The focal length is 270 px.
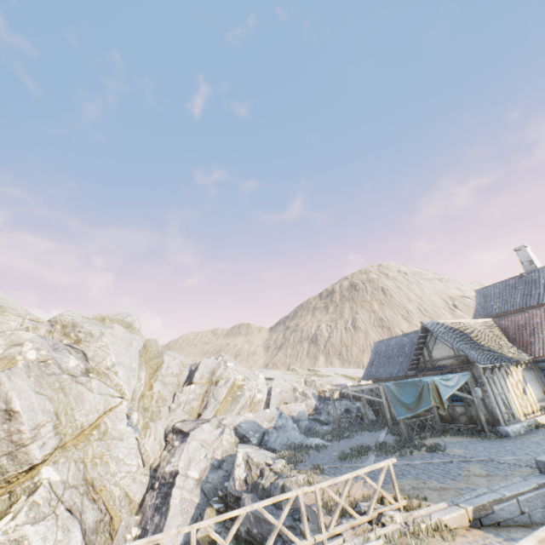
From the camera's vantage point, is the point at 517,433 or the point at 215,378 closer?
the point at 517,433

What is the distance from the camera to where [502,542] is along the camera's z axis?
6289mm

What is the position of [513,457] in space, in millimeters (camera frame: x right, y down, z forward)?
(9463, 7285, 10719)

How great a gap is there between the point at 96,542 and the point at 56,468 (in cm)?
401

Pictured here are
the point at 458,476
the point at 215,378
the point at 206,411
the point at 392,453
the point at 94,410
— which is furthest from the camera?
the point at 215,378

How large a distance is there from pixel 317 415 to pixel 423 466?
13628 mm

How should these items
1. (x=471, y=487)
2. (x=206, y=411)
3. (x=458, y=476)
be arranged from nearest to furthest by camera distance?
(x=471, y=487), (x=458, y=476), (x=206, y=411)

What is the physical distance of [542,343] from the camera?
55.3 feet

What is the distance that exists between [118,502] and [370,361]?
65.2 feet

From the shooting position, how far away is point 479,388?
14.8m

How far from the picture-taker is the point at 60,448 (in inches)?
576

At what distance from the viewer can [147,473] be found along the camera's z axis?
1672 centimetres

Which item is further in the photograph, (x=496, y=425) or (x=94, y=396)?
(x=94, y=396)

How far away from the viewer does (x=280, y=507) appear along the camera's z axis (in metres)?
11.2

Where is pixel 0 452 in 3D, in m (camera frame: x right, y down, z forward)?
(-13.00, 8.60, 13.02)

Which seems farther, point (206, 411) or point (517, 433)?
point (206, 411)

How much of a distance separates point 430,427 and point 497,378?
4737mm

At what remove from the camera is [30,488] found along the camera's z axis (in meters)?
12.8

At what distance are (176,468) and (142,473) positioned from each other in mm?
2205

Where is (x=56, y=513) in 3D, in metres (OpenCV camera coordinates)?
(-10.09, 11.29, 12.74)

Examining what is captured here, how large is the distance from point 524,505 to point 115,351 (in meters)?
23.6

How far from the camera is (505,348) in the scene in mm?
17188

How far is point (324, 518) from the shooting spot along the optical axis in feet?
26.1
